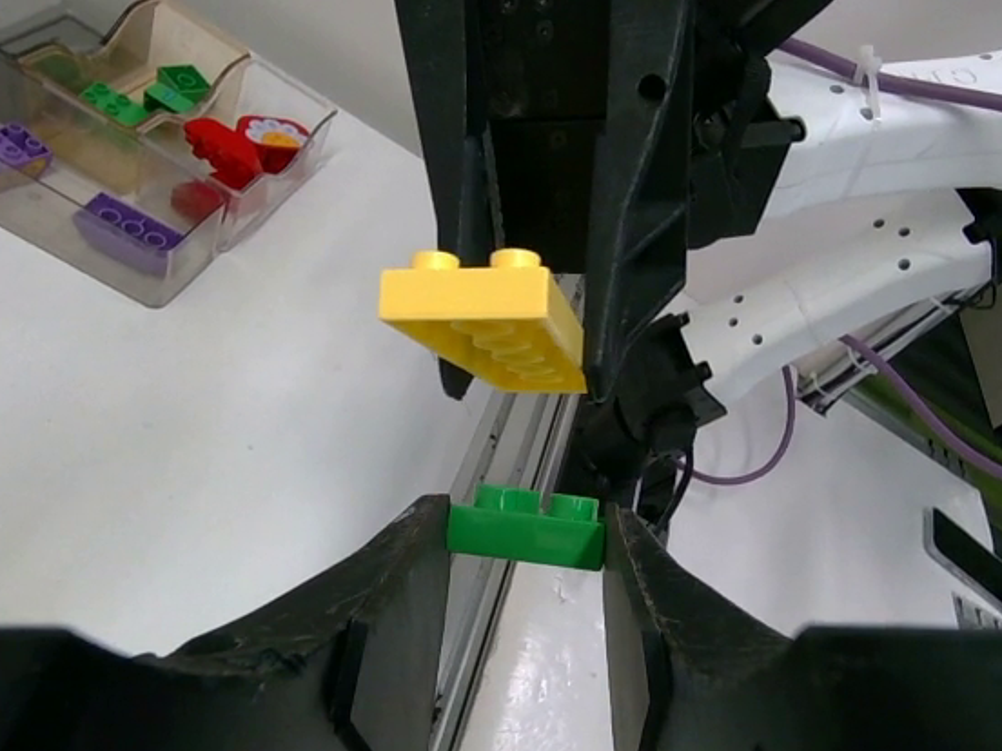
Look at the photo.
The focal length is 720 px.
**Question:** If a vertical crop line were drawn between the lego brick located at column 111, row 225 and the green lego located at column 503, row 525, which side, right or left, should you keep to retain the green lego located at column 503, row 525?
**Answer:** right

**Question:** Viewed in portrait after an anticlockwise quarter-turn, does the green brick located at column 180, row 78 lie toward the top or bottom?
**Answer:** bottom

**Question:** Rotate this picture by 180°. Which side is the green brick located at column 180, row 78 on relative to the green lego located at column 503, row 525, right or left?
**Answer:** right

